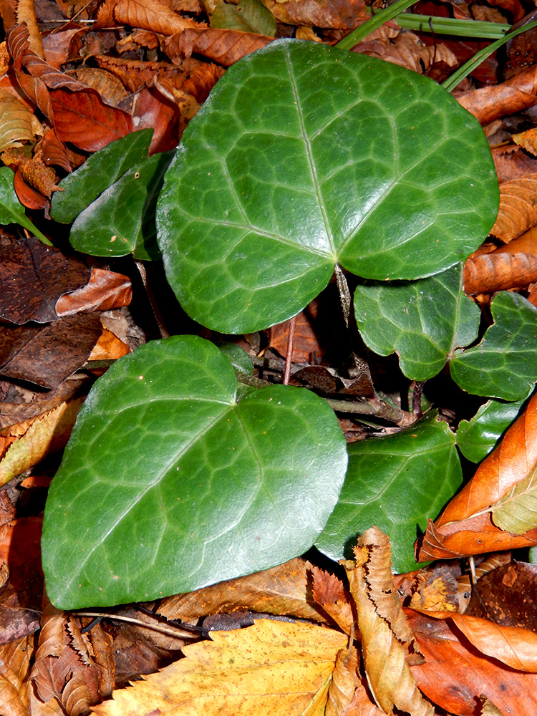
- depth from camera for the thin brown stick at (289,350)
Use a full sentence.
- Relative to the camera, the thin brown stick at (289,350) sits at a depth of 193 mm.
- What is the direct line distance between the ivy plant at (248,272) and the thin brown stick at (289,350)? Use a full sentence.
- Measured in 3D, the distance from the ivy plant at (248,272) to the thin brown stick at (289,350) is 25 mm.
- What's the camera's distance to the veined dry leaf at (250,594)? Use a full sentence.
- Relative to the camera, the veined dry leaf at (250,594) sits at a depth of 198 mm.
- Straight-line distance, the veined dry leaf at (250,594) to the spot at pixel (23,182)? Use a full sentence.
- A straight line from the veined dry leaf at (250,594) to the spot at pixel (23,182) would be 143 mm long.
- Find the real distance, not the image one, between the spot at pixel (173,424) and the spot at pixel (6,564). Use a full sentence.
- Going straight from the spot at pixel (173,424) to the spot at pixel (6,564) covers 77 mm.
